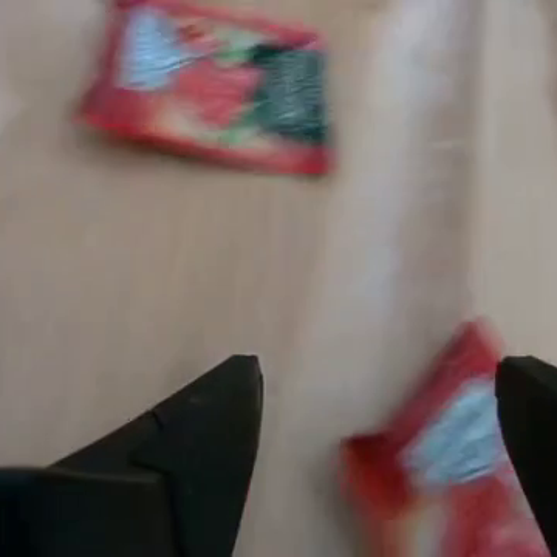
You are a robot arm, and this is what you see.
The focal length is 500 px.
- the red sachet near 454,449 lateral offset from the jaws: Right 17mm.
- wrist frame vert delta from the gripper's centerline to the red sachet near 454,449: Down 19mm.
